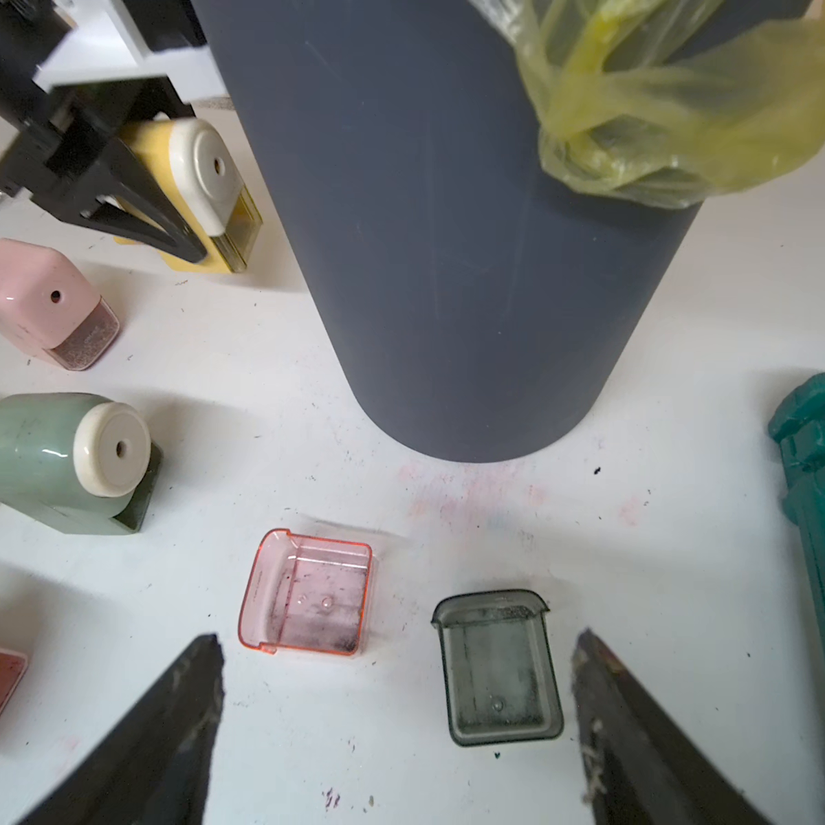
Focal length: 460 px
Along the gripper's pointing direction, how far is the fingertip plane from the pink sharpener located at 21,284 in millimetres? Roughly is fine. Approximately 252 mm.
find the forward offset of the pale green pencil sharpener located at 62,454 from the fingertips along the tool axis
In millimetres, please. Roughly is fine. 137 mm from the fingertips.
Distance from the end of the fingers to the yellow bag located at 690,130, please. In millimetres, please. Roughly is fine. Roughly 124 mm.
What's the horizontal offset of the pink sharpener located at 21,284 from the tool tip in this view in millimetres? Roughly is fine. Maybe 260 mm left.
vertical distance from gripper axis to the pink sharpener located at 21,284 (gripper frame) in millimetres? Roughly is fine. A correction of 16 mm up.
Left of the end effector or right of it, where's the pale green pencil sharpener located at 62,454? Should be left.
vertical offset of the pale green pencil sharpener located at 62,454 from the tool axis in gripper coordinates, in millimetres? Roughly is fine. It's 39 mm down in the gripper's frame.
